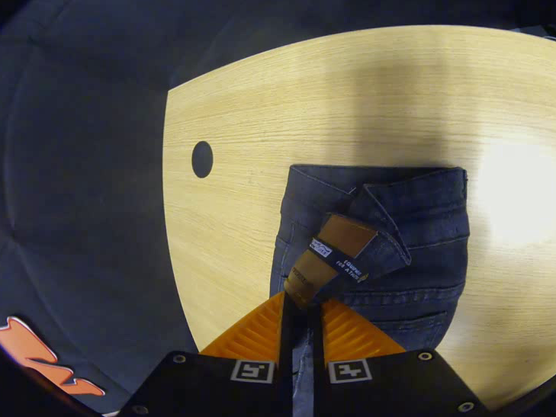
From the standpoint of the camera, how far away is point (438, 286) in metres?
0.150

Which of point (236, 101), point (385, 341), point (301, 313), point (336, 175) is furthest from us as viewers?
point (236, 101)

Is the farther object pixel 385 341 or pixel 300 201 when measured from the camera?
pixel 300 201

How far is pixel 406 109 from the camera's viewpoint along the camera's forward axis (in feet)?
0.541

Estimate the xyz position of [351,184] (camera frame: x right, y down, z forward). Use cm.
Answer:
(6.3, -2.3, 20.3)

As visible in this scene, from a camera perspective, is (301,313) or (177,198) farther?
(177,198)

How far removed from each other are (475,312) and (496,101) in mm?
198

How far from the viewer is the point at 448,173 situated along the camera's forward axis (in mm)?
143

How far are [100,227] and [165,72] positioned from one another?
35.8 cm

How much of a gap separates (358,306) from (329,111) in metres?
0.202

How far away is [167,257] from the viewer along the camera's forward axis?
475 millimetres

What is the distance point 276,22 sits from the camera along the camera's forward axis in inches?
16.84

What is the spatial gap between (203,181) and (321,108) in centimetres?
21.8

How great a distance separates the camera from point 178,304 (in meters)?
0.507

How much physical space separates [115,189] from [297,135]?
0.328 meters

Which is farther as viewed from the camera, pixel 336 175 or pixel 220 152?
pixel 220 152

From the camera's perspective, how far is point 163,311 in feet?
1.542

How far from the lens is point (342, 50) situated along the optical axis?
0.622ft

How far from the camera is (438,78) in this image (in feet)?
0.458

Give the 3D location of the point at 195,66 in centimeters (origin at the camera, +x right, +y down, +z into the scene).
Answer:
(-19.2, -35.1, 44.1)

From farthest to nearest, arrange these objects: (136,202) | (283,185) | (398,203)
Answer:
(136,202) > (283,185) > (398,203)

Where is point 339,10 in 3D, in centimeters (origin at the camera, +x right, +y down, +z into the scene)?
(14.9, -58.8, 42.7)

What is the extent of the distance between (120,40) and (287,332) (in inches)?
20.47
